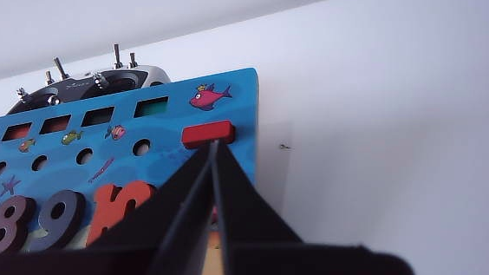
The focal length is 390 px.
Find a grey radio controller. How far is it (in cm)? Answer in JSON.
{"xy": [86, 88], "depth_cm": 36.3}
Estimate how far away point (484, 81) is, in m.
0.303
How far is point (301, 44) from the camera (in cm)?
45.3
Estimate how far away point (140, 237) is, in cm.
7.0
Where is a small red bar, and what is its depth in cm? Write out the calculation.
Position in the image: (208, 134)
Endpoints: (182, 138), (234, 130)
Apparent size = sqrt((234 - 182)**2 + (138 - 130)**2) = 53 px
Actual size ~ 3.4 cm
Distance from the camera = focal length * actual size / apparent size = 390 * 3.4 / 53 = 25.0 cm
